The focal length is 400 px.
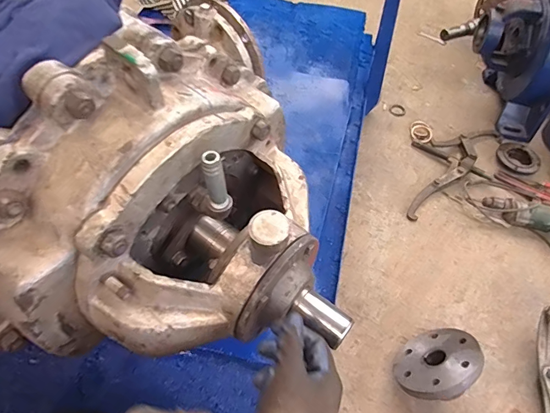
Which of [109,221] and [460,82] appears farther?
[460,82]

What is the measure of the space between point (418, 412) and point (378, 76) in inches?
34.67

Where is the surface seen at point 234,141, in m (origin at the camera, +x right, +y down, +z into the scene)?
(-0.049, -0.081, 0.509)

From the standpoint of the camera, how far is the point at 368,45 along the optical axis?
1.340m

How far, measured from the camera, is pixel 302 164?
970mm

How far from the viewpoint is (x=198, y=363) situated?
68.2cm

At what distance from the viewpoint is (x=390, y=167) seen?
1299mm

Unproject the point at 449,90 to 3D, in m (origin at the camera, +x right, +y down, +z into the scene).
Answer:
(0.702, -0.468, 1.575)

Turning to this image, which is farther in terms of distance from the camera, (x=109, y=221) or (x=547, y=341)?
(x=547, y=341)

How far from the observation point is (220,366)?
26.60 inches

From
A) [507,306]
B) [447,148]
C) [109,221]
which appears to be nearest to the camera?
[109,221]

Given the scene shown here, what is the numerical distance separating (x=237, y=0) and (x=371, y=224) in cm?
91.3

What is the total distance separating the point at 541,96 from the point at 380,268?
83.3cm

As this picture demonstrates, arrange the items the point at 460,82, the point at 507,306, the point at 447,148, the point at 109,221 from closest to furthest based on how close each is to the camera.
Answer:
the point at 109,221 → the point at 507,306 → the point at 447,148 → the point at 460,82

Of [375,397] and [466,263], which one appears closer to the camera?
[375,397]

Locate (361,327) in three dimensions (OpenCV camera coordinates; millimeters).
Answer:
(207, 289, 950)

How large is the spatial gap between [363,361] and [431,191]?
1.886 feet

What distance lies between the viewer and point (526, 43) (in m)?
1.287

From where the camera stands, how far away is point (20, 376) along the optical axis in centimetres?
66.4

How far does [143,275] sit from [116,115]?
17.0 centimetres

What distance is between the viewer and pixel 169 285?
17.60 inches

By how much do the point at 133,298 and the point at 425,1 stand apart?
7.228 ft

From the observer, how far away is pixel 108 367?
67.7 centimetres
